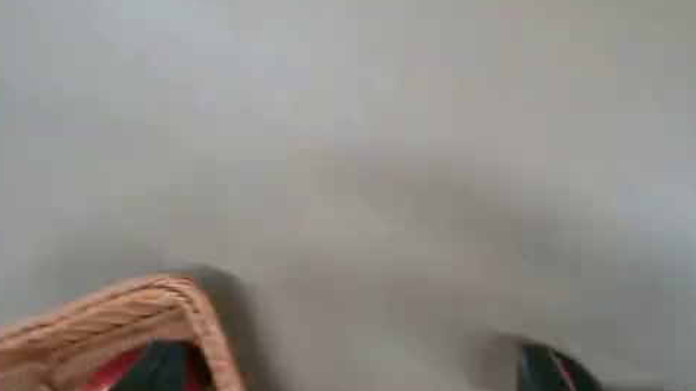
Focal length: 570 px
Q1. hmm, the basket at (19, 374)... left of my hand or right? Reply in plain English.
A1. Compared with the jaws, the basket at (19, 374) is off to the left.

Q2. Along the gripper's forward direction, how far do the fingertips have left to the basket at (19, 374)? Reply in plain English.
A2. For the fingertips to be even with the basket at (19, 374), the arm must advance 24.1 centimeters.

